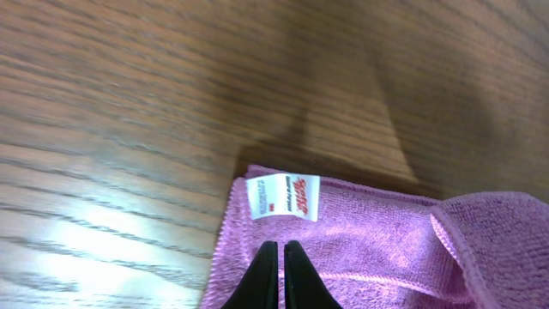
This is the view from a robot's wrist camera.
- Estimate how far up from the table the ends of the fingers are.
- 2.5 inches
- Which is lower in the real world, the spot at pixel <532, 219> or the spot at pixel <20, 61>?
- the spot at pixel <20, 61>
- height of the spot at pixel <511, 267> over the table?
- 2.7 inches
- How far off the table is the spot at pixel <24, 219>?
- 0.0 inches
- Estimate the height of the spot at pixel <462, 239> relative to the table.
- 2.2 inches
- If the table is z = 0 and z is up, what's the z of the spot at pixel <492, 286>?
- 2.7 inches
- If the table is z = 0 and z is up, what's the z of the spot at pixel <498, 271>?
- 2.7 inches
